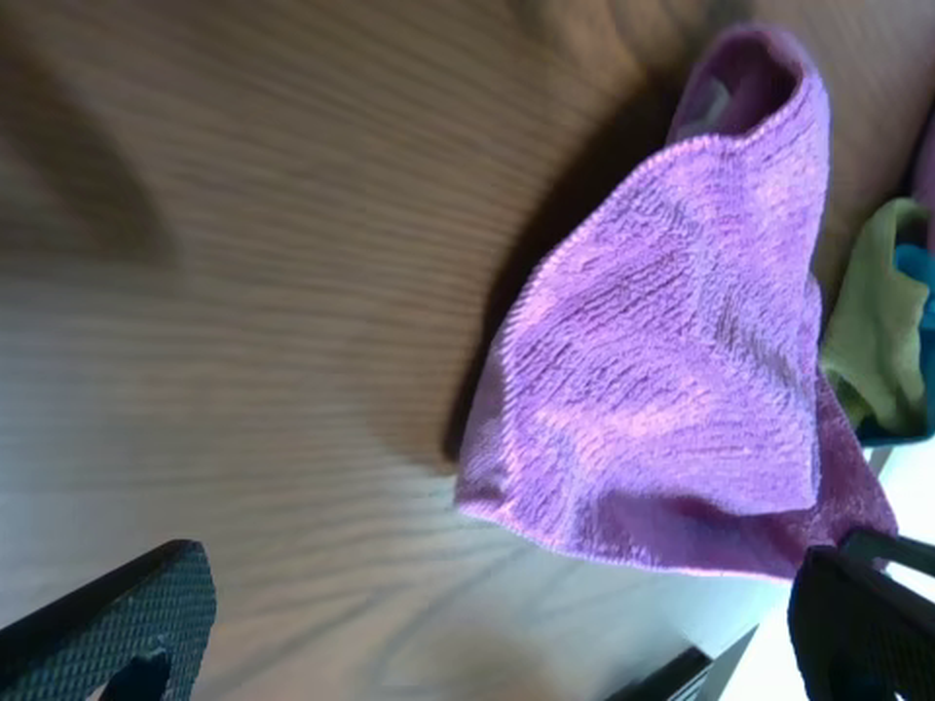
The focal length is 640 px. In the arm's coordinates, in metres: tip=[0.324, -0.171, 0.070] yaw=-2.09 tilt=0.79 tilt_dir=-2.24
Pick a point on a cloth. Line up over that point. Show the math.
Cloth: at (661, 456)
Spot straight below the gripper: (236, 359)
Error right in the picture ≈ 0.147 m
Error up in the picture ≈ -0.096 m
Picture right, in the arm's axes = (cos(yaw), sin(yaw)) = (cos(-2.09), sin(-2.09)) = (-0.496, -0.868)
Picture up, in the arm's axes = (-sin(yaw), cos(yaw)) = (0.868, -0.496)
Move = error right * picture right + error up * picture up = 0.147 * (-0.496, -0.868) + (-0.096) * (0.868, -0.496) = (-0.156, -0.080) m
Goal = tip + move = (0.324, -0.171) + (-0.156, -0.080) = (0.168, -0.251) m
Length of the move = sqrt((-0.156)^2 + (-0.080)^2) = 0.175 m
Lined up to begin with (within 0.02 m)? 0.175 >= 0.02, so no
